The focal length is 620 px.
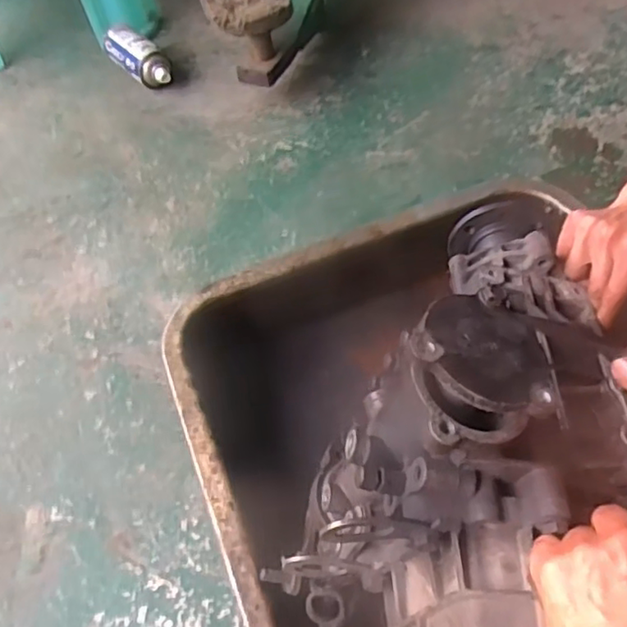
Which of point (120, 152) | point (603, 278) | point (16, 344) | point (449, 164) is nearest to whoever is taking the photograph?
point (603, 278)

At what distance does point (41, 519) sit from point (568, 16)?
1063mm

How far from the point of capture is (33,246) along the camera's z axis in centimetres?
80.2

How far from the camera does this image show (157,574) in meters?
0.543

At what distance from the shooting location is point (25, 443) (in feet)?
2.076

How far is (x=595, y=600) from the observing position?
28.1 cm

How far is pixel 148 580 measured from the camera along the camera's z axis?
541 mm

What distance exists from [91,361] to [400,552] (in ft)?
1.396

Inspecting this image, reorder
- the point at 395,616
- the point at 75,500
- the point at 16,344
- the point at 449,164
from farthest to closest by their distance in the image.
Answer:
the point at 449,164, the point at 16,344, the point at 75,500, the point at 395,616

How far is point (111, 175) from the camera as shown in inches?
35.24

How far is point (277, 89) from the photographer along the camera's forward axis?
3.176 feet

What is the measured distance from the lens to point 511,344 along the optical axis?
35.0cm

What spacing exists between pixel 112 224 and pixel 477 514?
63.4cm

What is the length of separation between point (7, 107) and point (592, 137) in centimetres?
89.2

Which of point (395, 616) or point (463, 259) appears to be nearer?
point (395, 616)

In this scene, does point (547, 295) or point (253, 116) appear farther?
point (253, 116)

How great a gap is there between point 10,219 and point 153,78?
1.029 feet

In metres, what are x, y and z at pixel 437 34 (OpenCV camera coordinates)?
(0.202, -0.456, 1.019)

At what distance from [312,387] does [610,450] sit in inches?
11.59

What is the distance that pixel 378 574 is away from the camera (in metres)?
0.403

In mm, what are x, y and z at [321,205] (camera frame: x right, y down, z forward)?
(10, -140, 808)

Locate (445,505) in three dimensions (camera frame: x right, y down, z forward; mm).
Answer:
(73, 106, 345)

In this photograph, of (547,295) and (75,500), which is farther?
(75,500)
